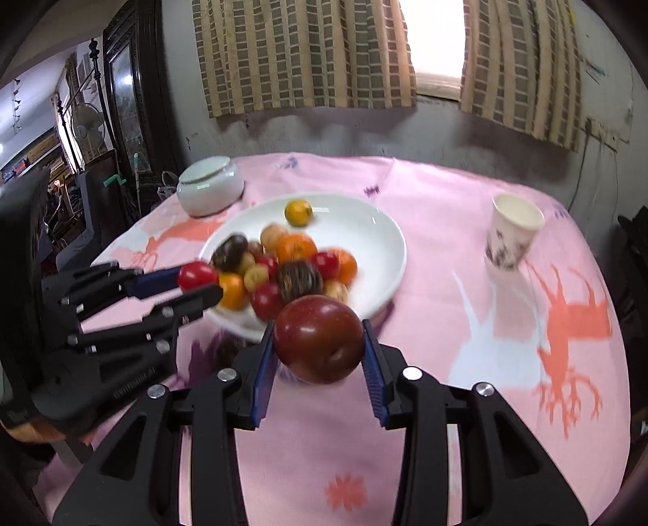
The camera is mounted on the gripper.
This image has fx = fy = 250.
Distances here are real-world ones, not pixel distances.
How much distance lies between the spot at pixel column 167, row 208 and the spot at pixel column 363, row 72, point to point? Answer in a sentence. The spot at pixel column 363, row 72 lies at a distance from the spot at pixel column 167, row 208 of about 72.2 cm.
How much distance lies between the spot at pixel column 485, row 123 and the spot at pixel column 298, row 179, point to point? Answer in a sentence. The spot at pixel column 298, row 179 lies at a distance from the spot at pixel column 485, row 123 of about 72.8 cm.
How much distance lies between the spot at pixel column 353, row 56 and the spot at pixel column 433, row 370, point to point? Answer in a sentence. The spot at pixel column 433, row 370 lies at a distance from the spot at pixel column 353, row 56 of about 88.2 cm.
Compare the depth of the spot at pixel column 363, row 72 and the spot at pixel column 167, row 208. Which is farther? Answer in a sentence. Between the spot at pixel column 363, row 72 and the spot at pixel column 167, row 208, the greater distance from the camera belongs to the spot at pixel column 363, row 72.
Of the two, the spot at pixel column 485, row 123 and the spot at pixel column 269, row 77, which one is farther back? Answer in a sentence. Of the spot at pixel column 485, row 123 and the spot at pixel column 269, row 77, the more distant from the viewpoint is the spot at pixel column 269, row 77.
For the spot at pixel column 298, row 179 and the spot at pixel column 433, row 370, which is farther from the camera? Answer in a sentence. Comparing the spot at pixel column 298, row 179 with the spot at pixel column 433, row 370, the object at greater depth is the spot at pixel column 298, row 179.
